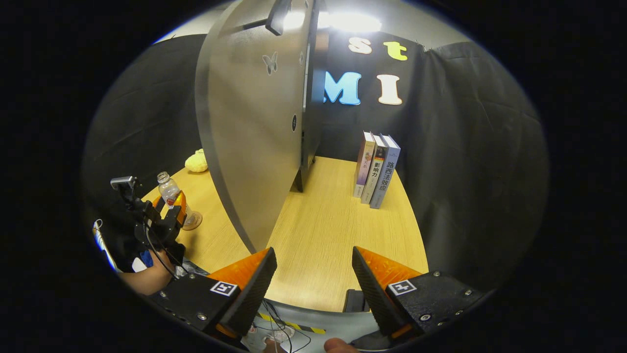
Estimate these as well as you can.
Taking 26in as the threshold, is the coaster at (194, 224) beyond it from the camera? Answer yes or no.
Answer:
No
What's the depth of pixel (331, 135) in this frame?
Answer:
34.7in
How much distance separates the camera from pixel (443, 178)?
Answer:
25.6in
